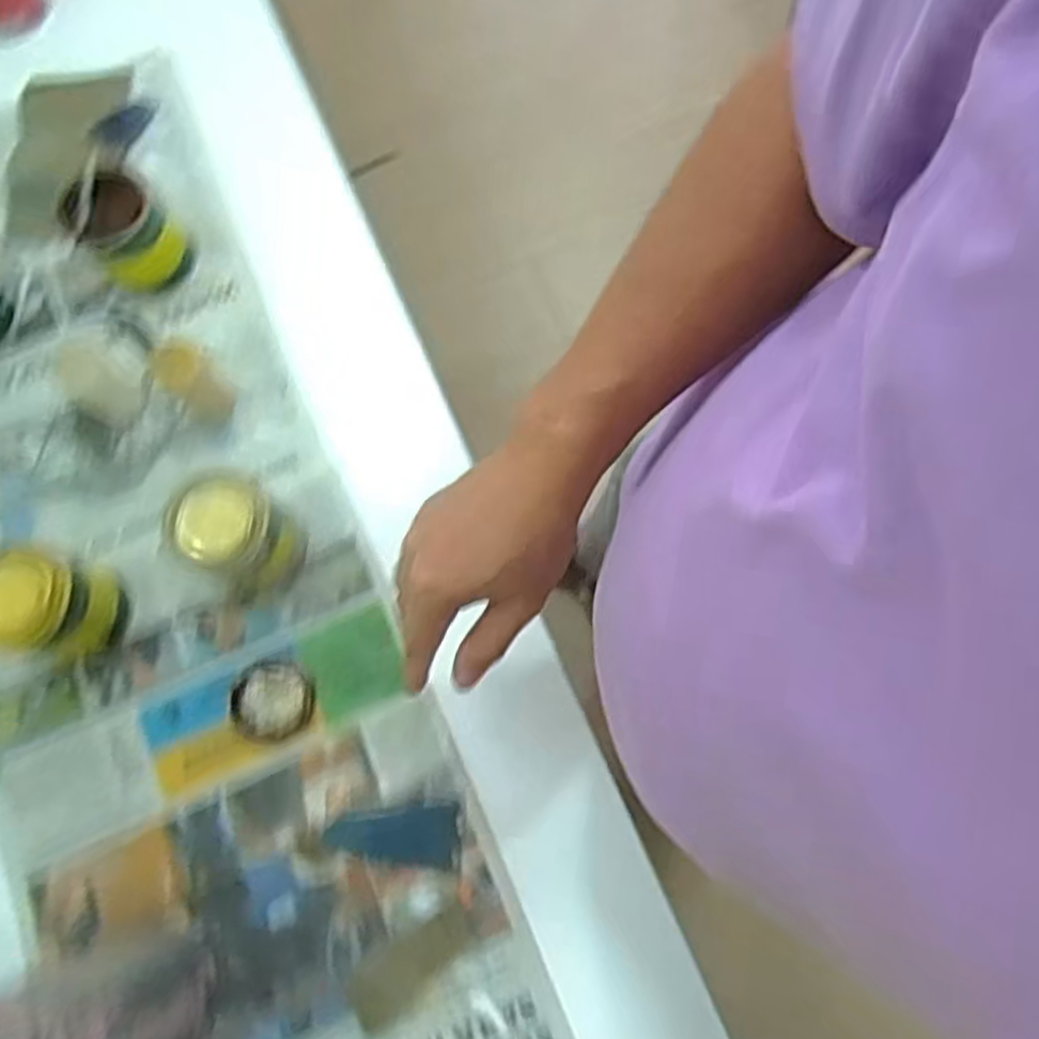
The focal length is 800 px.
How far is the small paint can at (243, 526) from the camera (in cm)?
57.5
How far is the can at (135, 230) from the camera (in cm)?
64.3
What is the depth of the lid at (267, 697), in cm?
58.7
